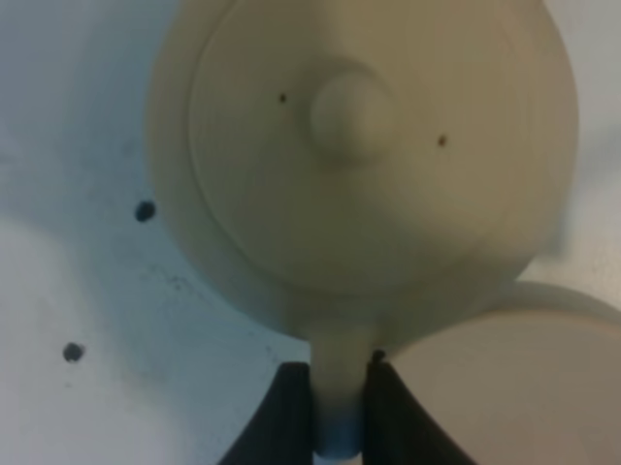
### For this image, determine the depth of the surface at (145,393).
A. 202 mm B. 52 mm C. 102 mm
A

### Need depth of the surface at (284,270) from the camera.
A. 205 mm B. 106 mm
B

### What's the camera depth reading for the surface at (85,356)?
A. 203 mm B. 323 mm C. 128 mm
A

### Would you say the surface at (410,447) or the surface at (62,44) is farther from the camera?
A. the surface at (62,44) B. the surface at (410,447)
A

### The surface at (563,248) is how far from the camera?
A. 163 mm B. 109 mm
A

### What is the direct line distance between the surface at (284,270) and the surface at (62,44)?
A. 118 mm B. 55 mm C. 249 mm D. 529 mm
A

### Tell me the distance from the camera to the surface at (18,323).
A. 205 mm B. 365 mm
A

